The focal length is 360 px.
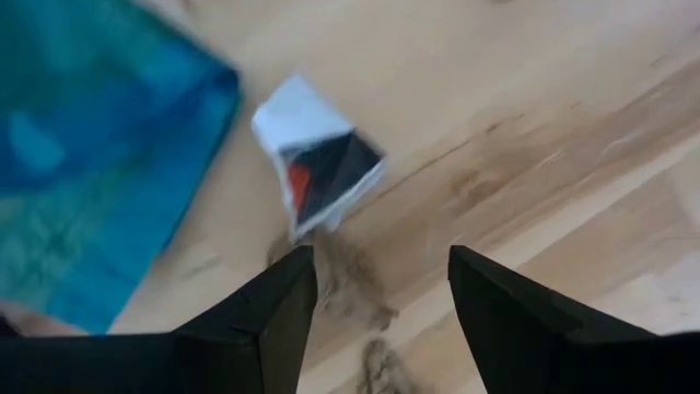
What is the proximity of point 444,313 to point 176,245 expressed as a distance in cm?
15.7

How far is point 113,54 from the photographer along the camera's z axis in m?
0.159

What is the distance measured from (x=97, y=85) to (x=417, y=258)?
17.7 cm

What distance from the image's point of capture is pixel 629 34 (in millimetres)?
192

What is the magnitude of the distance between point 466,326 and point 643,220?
18.3 centimetres

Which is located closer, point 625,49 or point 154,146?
point 154,146

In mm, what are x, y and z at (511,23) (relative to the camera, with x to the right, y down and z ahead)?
(85, -95, 188)

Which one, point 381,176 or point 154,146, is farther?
point 381,176

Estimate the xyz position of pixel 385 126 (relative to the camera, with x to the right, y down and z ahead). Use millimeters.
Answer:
(18, -40, 192)

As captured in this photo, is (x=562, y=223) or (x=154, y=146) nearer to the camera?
(x=154, y=146)

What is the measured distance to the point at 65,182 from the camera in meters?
0.144

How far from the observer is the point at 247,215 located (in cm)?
19.4

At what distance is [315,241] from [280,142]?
58 mm

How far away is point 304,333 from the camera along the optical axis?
90 mm

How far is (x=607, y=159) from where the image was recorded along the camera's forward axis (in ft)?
0.658

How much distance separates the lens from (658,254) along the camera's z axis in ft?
0.688

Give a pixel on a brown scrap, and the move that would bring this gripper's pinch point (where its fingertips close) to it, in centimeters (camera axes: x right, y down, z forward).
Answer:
(349, 287), offset (-1.2, 3.0, 9.3)

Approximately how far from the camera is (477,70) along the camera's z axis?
19.0cm

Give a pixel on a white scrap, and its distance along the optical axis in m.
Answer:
(315, 153), 0.178 m
